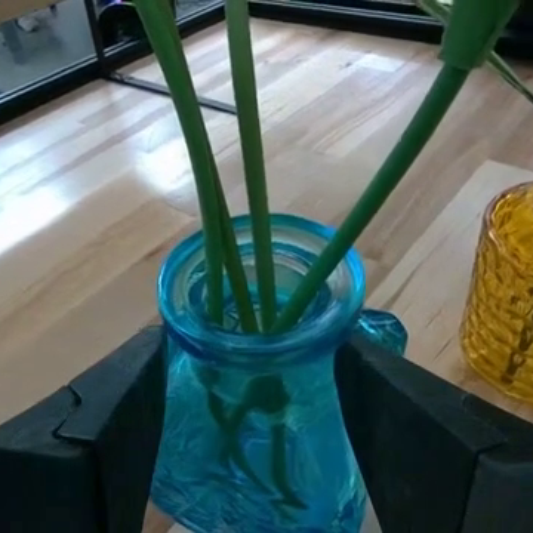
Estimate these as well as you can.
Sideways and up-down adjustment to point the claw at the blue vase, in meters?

Aiming the tool tip at the blue vase without moving forward requires 0.000 m left and 0.029 m down.

